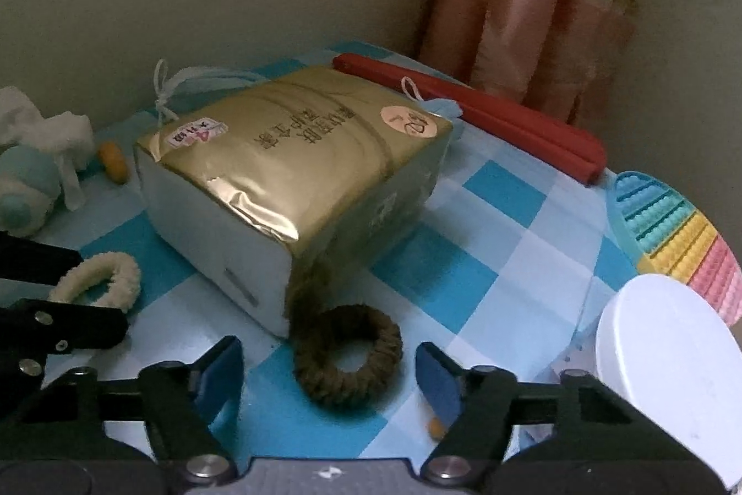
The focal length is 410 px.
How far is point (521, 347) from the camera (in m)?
0.182
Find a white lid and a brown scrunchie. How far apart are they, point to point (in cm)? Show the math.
White lid: pixel (666, 352), depth ~ 10.4 cm
Brown scrunchie: pixel (323, 382), depth ~ 14.3 cm
Offset across the image ~ 12.0 cm
Depth offset = 14.3 - 10.4 = 3.9 cm
Distance = sqrt(offset across the image**2 + depth offset**2) = sqrt(12.0**2 + 3.9**2) = 12.6 cm
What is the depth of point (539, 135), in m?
0.312
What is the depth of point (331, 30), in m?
0.392
